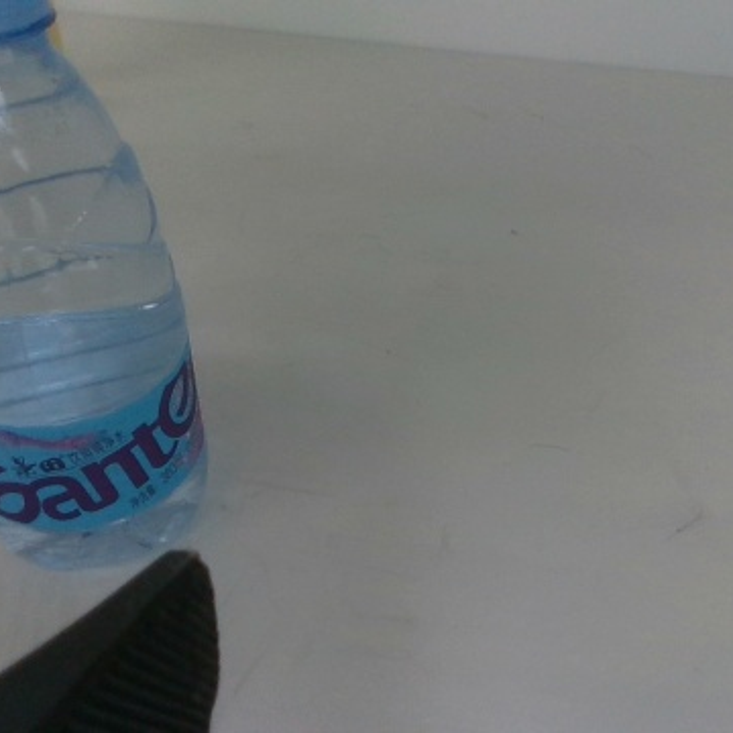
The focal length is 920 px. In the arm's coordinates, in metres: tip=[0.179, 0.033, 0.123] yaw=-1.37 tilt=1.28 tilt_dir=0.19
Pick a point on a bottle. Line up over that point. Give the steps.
Bottle: pixel (35, 271)
Going straight down, the gripper lands: below the picture
Error right in the picture ≈ -0.098 m
Error up in the picture ≈ 0.101 m
Picture right, in the arm's axes = (cos(yaw), sin(yaw)) = (cos(-1.37), sin(-1.37)) = (0.199, -0.980)
Picture up, in the arm's axes = (-sin(yaw), cos(yaw)) = (0.980, 0.199)
Move = error right × picture right + error up × picture up = -0.098 × (0.199, -0.980) + 0.101 × (0.980, 0.199) = (0.079, 0.116) m
Goal = tip + move = (0.179, 0.033) + (0.079, 0.116) = (0.258, 0.149) m
Distance to move = √(0.079² + 0.116²) = 0.140 m
Lined up already (within 0.02 m)? 0.140 ≥ 0.02, so no
